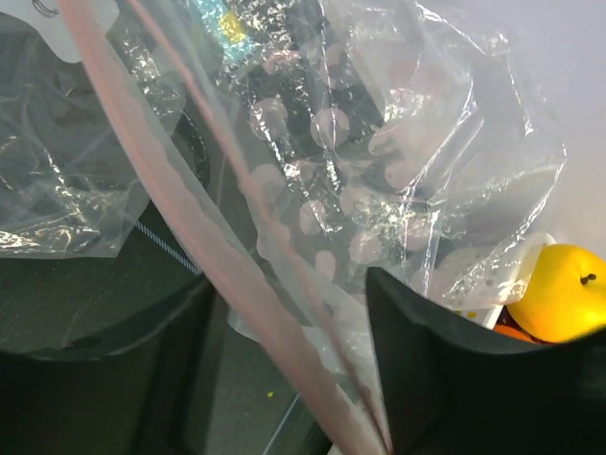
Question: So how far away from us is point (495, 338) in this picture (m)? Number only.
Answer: 0.075

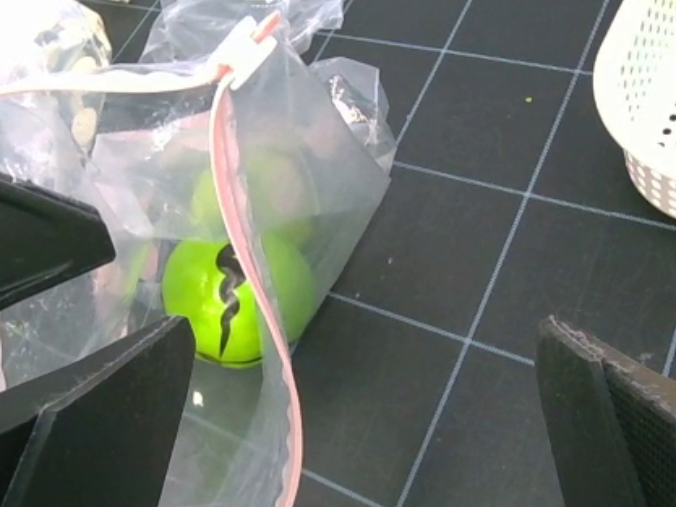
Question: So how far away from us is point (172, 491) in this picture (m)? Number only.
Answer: 0.390

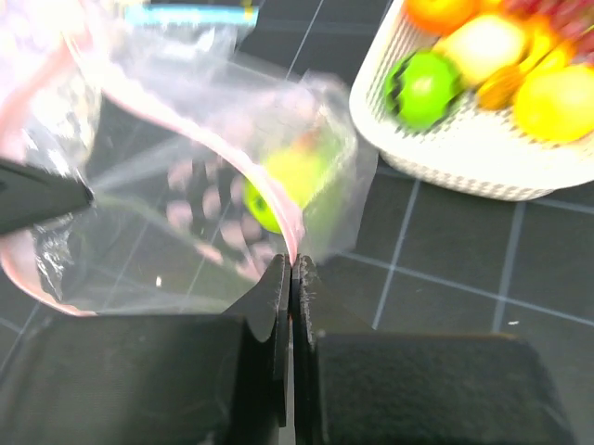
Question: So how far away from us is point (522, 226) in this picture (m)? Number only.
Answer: 0.357

